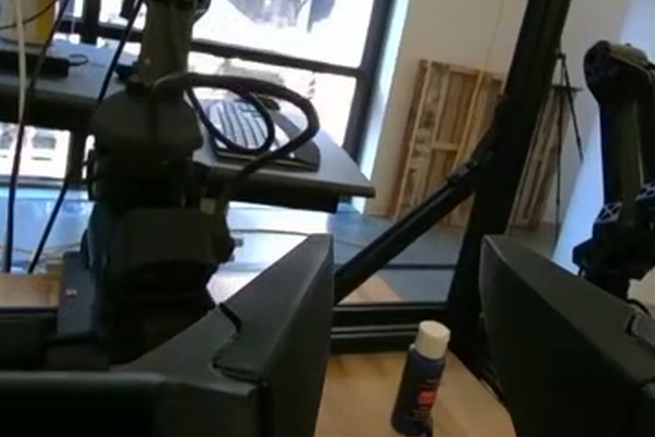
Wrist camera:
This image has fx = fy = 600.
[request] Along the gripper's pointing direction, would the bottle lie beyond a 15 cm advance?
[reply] Yes.
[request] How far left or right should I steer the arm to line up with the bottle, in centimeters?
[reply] Right: 5.6 cm.
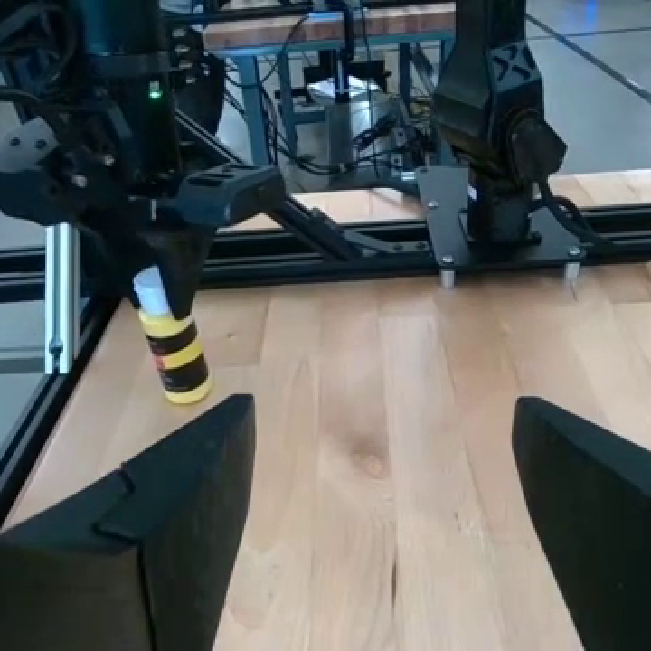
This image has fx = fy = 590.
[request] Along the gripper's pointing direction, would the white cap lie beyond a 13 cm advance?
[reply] Yes.
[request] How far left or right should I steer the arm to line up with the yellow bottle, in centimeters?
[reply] Left: 11.9 cm.
